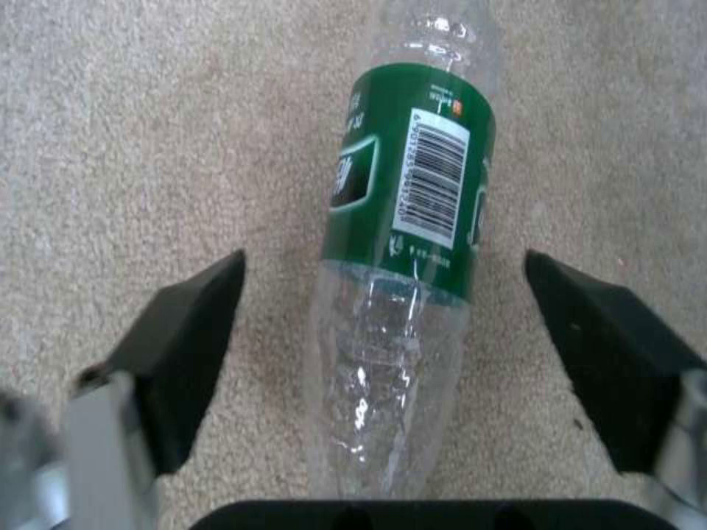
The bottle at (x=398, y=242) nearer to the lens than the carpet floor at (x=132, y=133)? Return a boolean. true
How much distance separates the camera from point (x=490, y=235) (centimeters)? 18.5 cm
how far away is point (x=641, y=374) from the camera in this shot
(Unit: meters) 0.077 m
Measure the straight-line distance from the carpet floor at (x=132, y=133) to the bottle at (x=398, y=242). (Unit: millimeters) 134 mm
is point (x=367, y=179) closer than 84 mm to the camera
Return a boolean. false
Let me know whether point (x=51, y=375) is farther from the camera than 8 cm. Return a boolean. true
